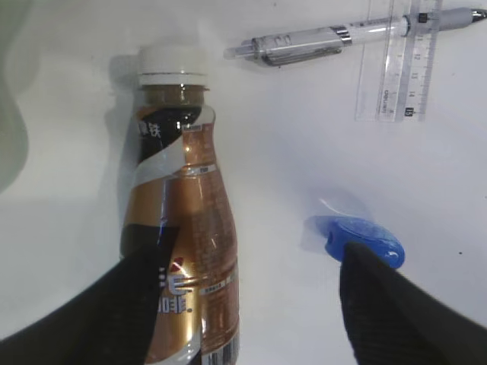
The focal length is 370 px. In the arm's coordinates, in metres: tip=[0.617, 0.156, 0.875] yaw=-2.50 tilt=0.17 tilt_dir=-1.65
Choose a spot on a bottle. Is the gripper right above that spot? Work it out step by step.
Bottle: pixel (186, 205)
Where the gripper would land: (229, 183)
Offset right in the picture ≈ -0.023 m
Offset up in the picture ≈ 0.005 m (as if seen from straight overhead; perspective puts the point's pixel below the landing spot)
Picture right, in the arm's axes = (cos(yaw), sin(yaw)) = (cos(-2.50), sin(-2.50)) = (-0.801, -0.598)
Picture up, in the arm's axes = (-sin(yaw), cos(yaw)) = (0.598, -0.801)
Move = offset right × picture right + offset up × picture up = -0.023 × (-0.801, -0.598) + 0.005 × (0.598, -0.801) = (0.021, 0.010) m
Target = tip + move = (0.617, 0.156) + (0.021, 0.010) = (0.638, 0.166) m
Distance to move = √(0.021² + 0.010²) = 0.023 m
Lined up (within 0.02 m)? 0.023 ≥ 0.02, so no
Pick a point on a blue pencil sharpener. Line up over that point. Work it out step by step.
Blue pencil sharpener: pixel (365, 236)
Where the gripper would land: (229, 183)
Offset right in the picture ≈ 0.072 m
Offset up in the picture ≈ -0.024 m
Picture right, in the arm's axes = (cos(yaw), sin(yaw)) = (cos(-2.50), sin(-2.50)) = (-0.801, -0.598)
Picture up, in the arm's axes = (-sin(yaw), cos(yaw)) = (0.598, -0.801)
Move = offset right × picture right + offset up × picture up = 0.072 × (-0.801, -0.598) + (-0.024) × (0.598, -0.801) = (-0.072, -0.024) m
Target = tip + move = (0.617, 0.156) + (-0.072, -0.024) = (0.545, 0.132) m
Distance to move = √((-0.072)² + (-0.024)²) = 0.076 m
Lined up to begin with (within 0.02 m)? 0.076 ≥ 0.02, so no
